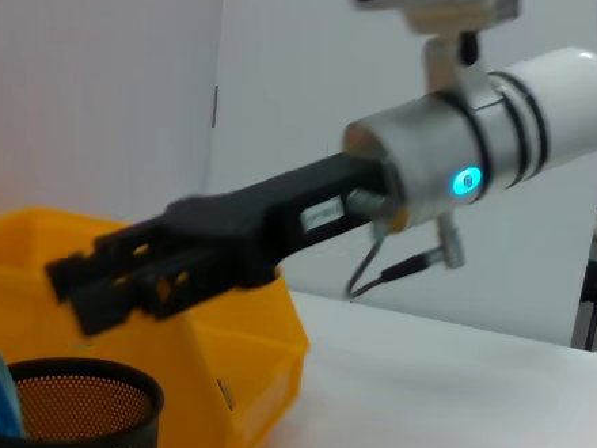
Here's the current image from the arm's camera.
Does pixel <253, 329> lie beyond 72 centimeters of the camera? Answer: No.
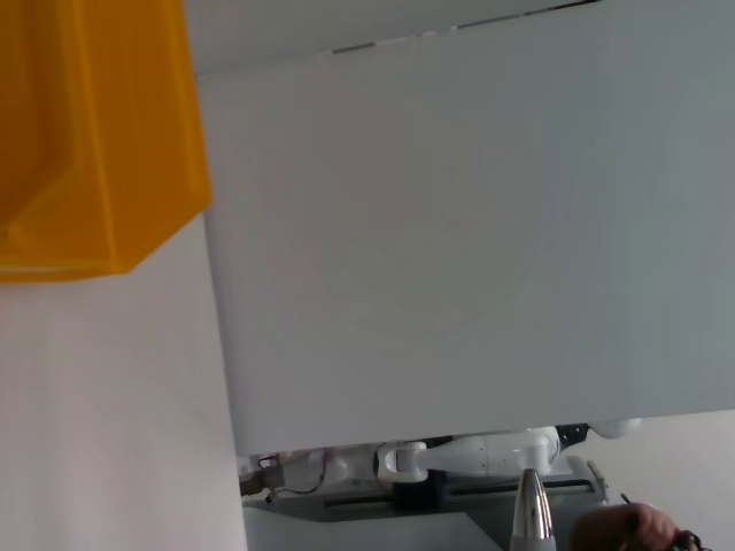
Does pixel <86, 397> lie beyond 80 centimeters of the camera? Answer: No.
